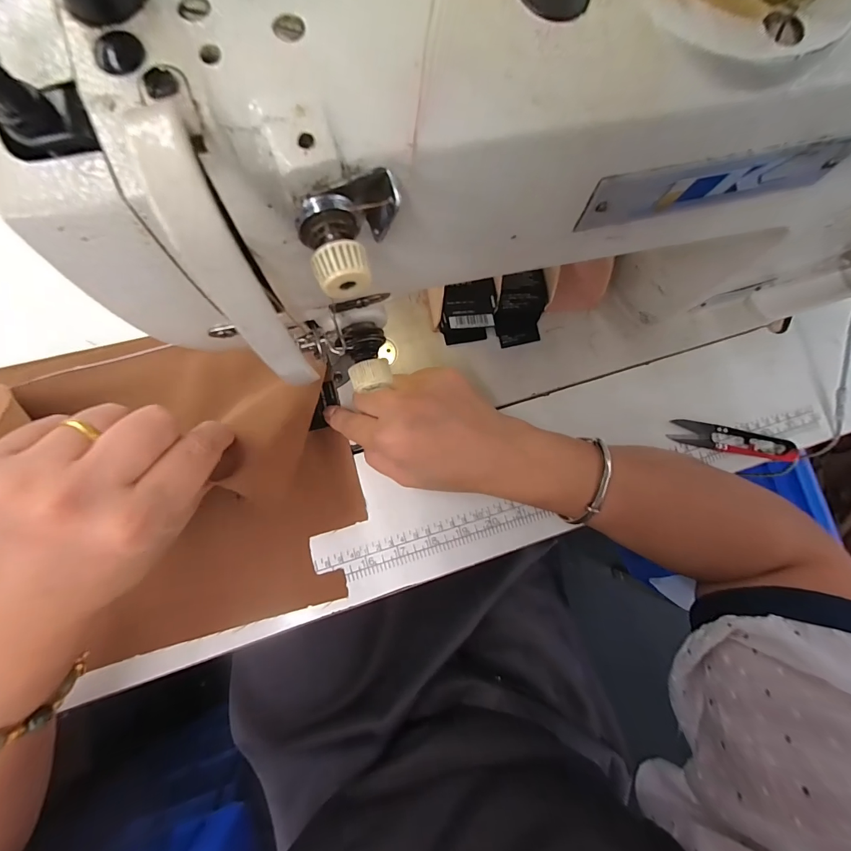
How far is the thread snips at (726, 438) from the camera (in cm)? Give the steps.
Edge pixels: (669, 434), (800, 456)
True span ≈ 11.4 cm
Span in the image = √((800 − 669)² + (456 − 434)²) = 133 px
Focal length ≈ 380 px
Depth = focal length × true span ÷ span in the image = 380 × 11.4 ÷ 133 = 32.6 cm
